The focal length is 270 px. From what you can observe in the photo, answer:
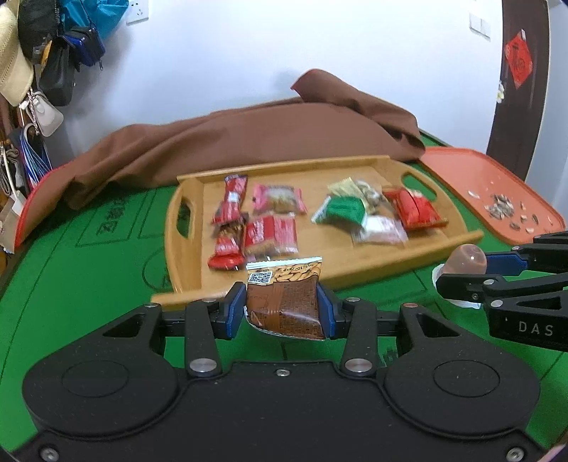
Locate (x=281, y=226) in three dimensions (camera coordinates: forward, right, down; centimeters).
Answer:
(30.2, -0.2, 0.3)

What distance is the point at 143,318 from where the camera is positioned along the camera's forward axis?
0.084 metres

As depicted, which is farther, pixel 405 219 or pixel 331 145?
pixel 331 145

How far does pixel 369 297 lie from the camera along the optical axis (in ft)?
0.783

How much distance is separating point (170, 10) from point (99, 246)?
826mm

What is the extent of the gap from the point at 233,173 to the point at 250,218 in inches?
4.68

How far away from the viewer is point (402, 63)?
2.813 ft

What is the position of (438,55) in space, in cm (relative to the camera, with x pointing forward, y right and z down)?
(83.8, 68.6, -74.2)

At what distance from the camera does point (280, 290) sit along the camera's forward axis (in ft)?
0.509

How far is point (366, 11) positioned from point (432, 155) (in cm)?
66.5

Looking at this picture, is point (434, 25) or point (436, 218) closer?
point (436, 218)

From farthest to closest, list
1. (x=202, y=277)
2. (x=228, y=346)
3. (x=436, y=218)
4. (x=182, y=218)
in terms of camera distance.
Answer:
(x=182, y=218) > (x=436, y=218) > (x=202, y=277) > (x=228, y=346)

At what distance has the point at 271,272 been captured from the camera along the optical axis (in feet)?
0.555

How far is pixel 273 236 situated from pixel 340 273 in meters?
0.083

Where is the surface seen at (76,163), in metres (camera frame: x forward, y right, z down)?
(0.346, -0.356, -0.104)

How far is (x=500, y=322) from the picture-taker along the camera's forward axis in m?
0.093

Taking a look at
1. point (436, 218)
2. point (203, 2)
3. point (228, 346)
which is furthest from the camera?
point (203, 2)

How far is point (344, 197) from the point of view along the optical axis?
317mm

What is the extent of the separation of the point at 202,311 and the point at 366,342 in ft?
0.195

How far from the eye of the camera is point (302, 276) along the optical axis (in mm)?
162

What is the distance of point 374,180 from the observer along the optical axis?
0.416 m

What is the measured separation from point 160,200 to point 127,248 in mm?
118
